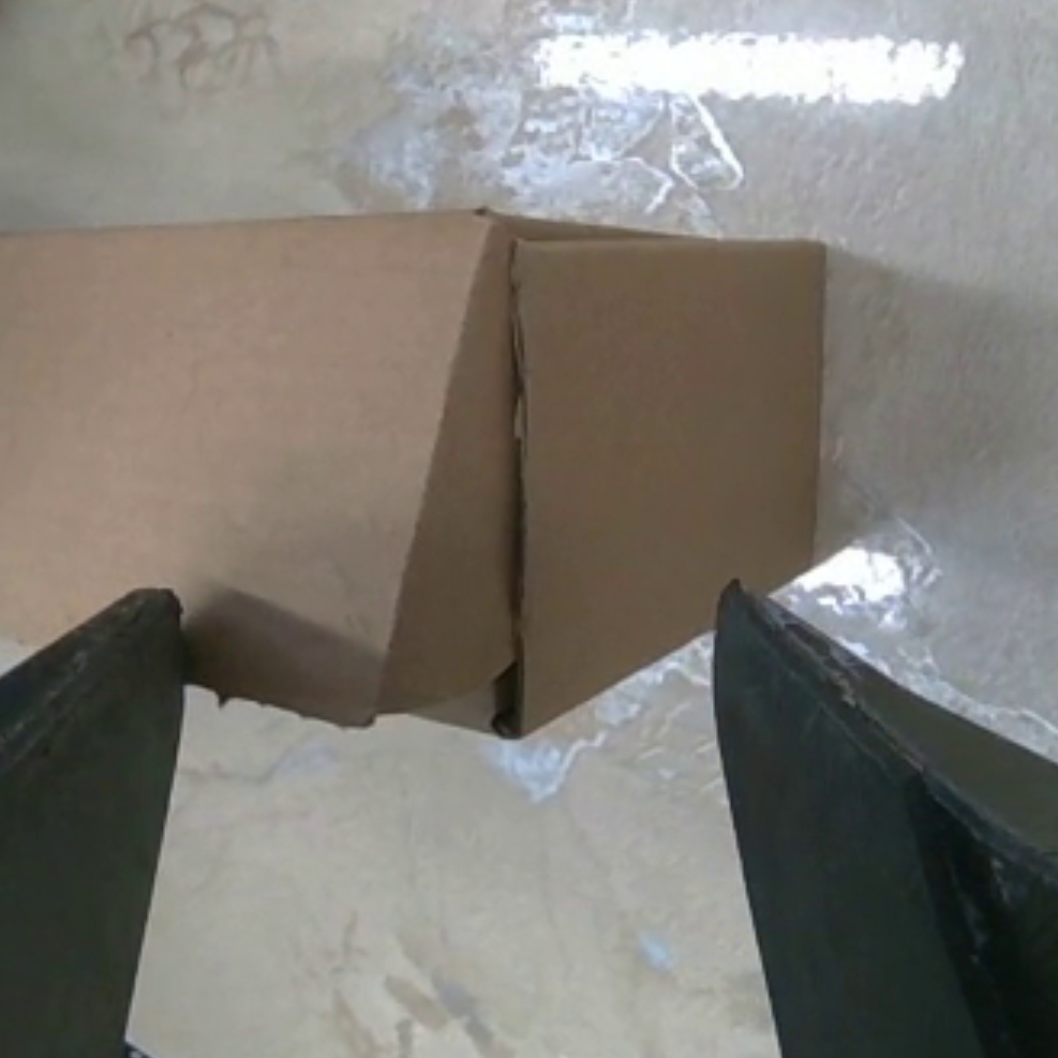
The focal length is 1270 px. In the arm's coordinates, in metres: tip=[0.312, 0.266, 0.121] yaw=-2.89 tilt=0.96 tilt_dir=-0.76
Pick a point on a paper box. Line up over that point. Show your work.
Paper box: pixel (342, 461)
Where the gripper would land: (447, 615)
Error right in the picture ≈ -0.008 m
Error up in the picture ≈ 0.018 m
Picture right, in the arm's axes = (cos(yaw), sin(yaw)) = (cos(-2.89), sin(-2.89)) = (-0.969, -0.249)
Picture up, in the arm's axes = (-sin(yaw), cos(yaw)) = (0.249, -0.969)
Move = error right × picture right + error up × picture up = -0.008 × (-0.969, -0.249) + 0.018 × (0.249, -0.969) = (0.012, -0.015) m
New position = tip + move = (0.312, 0.266) + (0.012, -0.015) = (0.324, 0.251) m
Distance to move = √(0.012² + (-0.015)²) = 0.019 m
Lined up before the move (within 0.02 m)? 0.019 < 0.02, so yes
